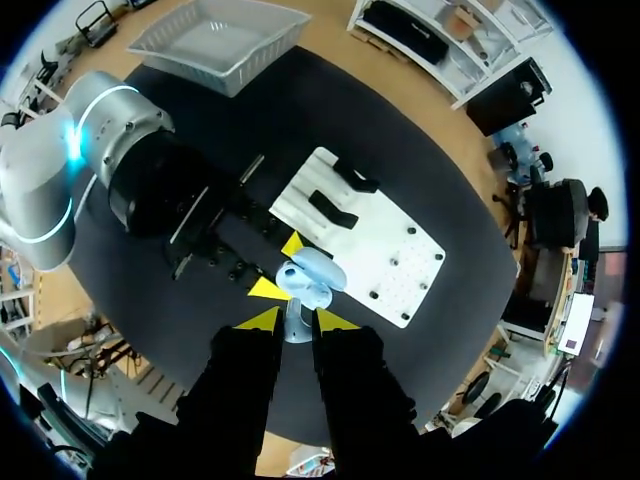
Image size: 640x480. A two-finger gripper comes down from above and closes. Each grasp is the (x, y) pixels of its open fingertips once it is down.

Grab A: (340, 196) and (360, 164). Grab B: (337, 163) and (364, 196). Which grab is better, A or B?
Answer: A

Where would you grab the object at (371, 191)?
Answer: [[344, 191], [357, 169]]

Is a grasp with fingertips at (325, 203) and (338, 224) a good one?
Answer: No

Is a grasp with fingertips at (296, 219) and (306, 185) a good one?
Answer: No

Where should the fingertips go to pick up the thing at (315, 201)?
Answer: [[320, 223], [337, 200]]

